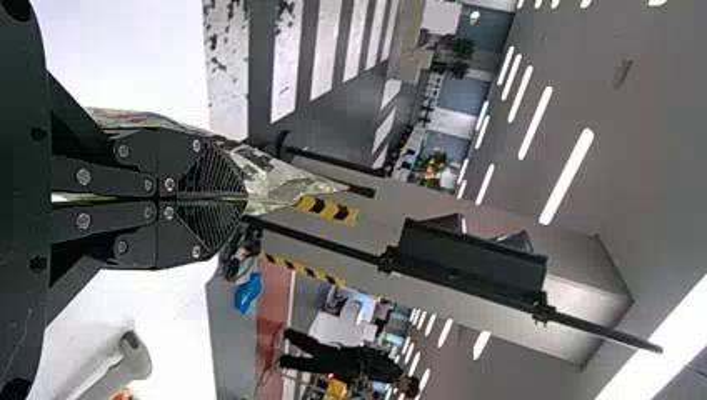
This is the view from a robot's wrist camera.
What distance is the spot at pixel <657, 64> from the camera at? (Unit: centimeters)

Looking through the camera, the spot at pixel <657, 64> is about 284.5 centimeters away.

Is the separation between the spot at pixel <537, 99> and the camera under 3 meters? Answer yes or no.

no

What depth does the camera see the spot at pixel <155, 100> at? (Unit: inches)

The spot at pixel <155, 100> is at a depth of 23.8 inches.

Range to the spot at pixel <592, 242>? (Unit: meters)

Looking through the camera, the spot at pixel <592, 242> is about 2.858 meters away.

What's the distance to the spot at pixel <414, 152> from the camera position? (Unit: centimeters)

The distance between the lens and the spot at pixel <414, 152> is 1127.7 centimeters.

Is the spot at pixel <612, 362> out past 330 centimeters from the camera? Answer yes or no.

no

